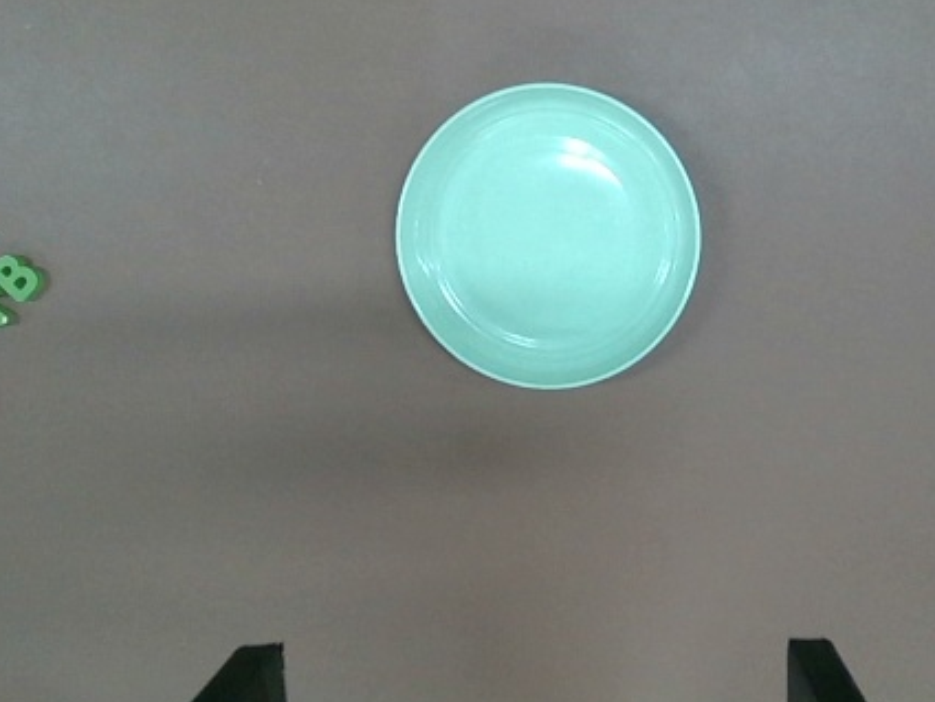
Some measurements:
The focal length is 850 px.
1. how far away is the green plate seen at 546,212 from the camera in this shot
Roughly 570 mm from the viewpoint.
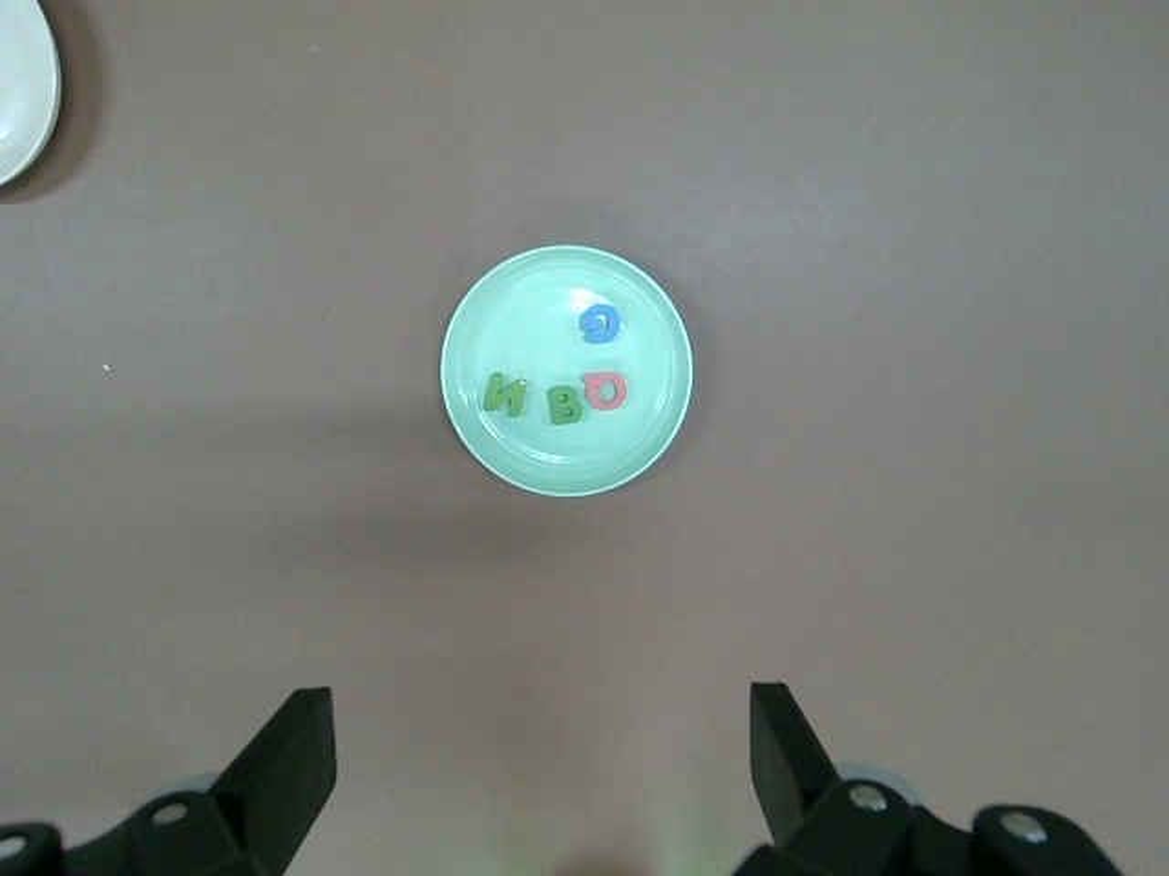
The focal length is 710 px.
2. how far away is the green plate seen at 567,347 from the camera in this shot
Roughly 573 mm from the viewpoint.
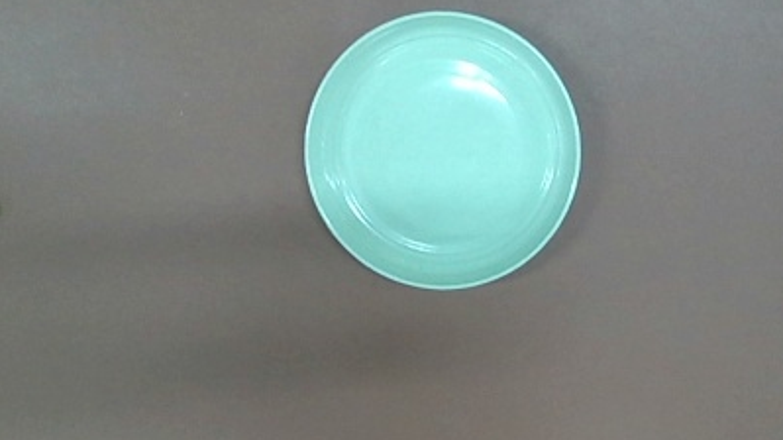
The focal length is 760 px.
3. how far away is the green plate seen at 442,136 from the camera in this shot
Roughly 561 mm from the viewpoint.
